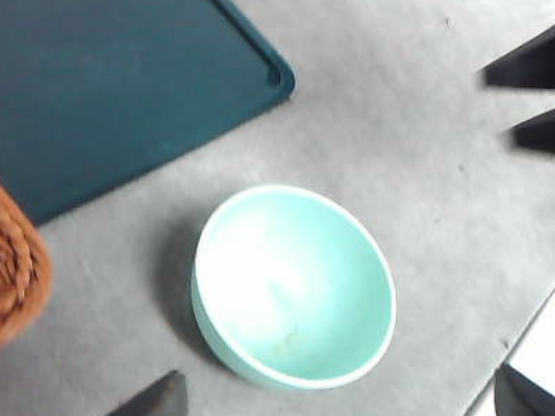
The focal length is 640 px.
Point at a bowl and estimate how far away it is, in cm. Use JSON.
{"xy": [293, 288], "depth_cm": 41.2}
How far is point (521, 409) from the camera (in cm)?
10.4
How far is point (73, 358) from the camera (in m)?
0.33
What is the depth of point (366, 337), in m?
0.37
